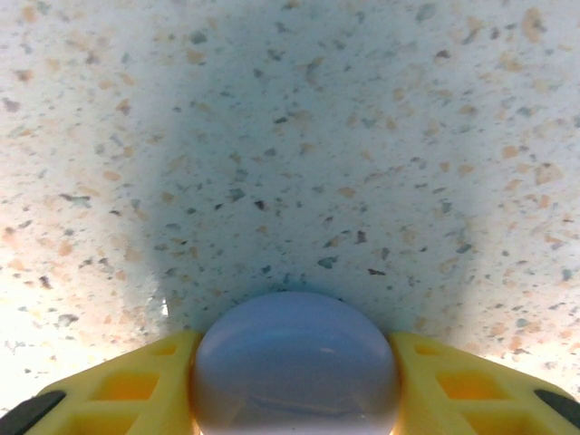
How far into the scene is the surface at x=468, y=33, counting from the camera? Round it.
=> Maybe 7cm.
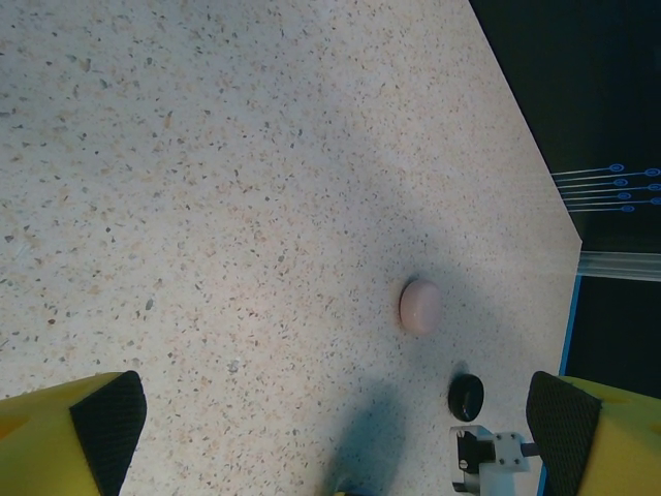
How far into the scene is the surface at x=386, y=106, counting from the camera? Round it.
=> Maybe 33cm.
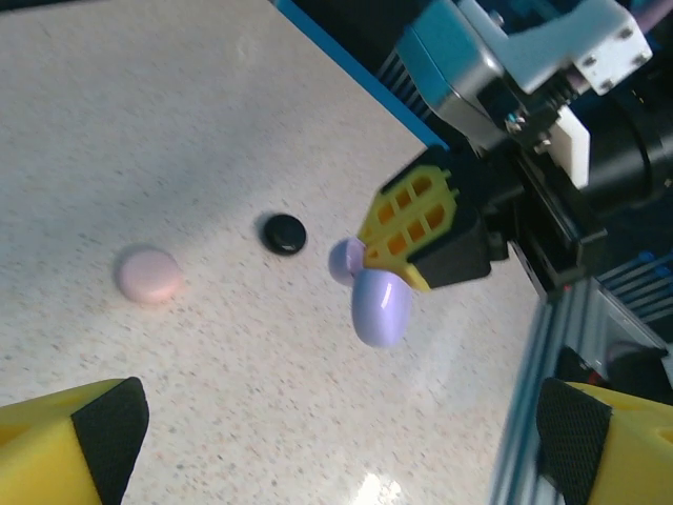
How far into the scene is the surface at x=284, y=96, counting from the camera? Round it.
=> Maybe 58cm.
